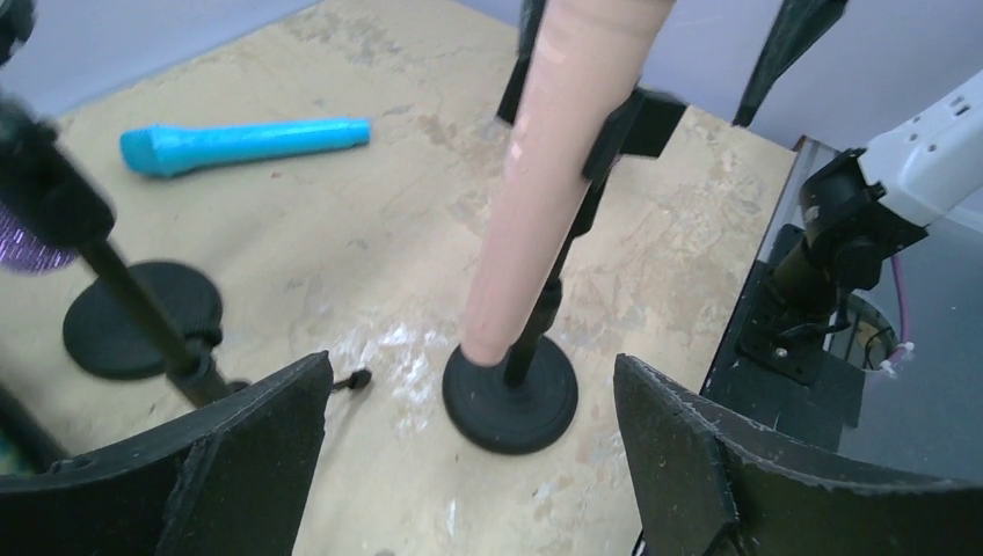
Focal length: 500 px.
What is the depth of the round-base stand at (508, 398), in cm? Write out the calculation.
True span ≈ 10.7 cm
Edges: (445, 406), (577, 390)
Apparent span = sqrt((577 - 445)^2 + (406 - 390)^2) = 133 px
Distance = focal length * true span / apparent span = 500 * 10.7 / 133 = 40.2 cm
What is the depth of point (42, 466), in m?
0.303
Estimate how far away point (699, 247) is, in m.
0.535
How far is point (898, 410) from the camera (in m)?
0.433
